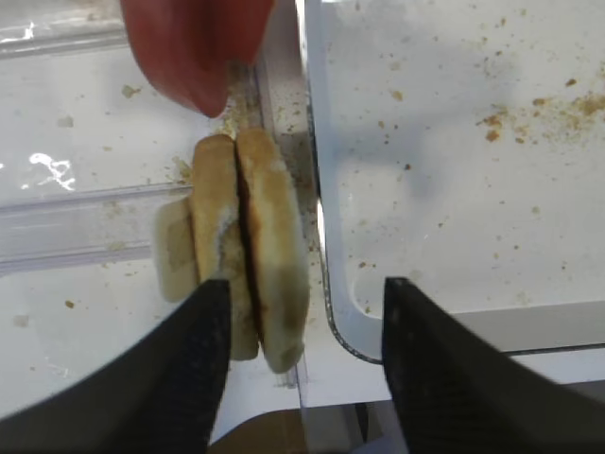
fingertips to the tray located at <454, 188> along approach axis ... 10.6 centimeters.
gripper lateral delta to the tray located at <454, 188> ... 7.2 centimeters to the right.
